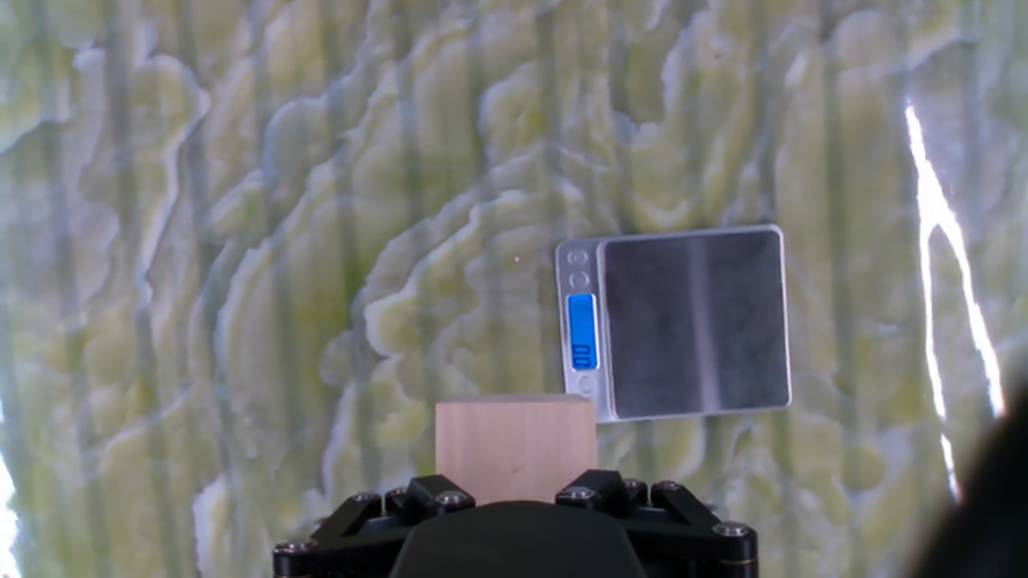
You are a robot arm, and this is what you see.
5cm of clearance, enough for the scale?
no
